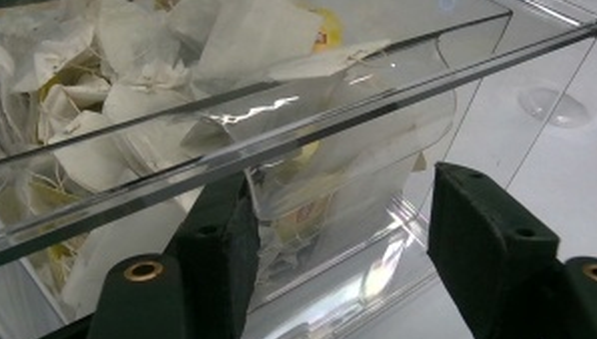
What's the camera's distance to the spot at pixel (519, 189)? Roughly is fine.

Close to 23 centimeters.

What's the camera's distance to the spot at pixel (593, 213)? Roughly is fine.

Close to 23 centimeters.

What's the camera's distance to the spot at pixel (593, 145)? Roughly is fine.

Close to 27 centimeters.

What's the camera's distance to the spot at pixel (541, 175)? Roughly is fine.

Close to 24 centimeters.

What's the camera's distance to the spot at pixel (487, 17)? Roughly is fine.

Close to 14 centimeters.

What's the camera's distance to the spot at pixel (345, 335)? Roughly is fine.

Close to 17 centimeters.

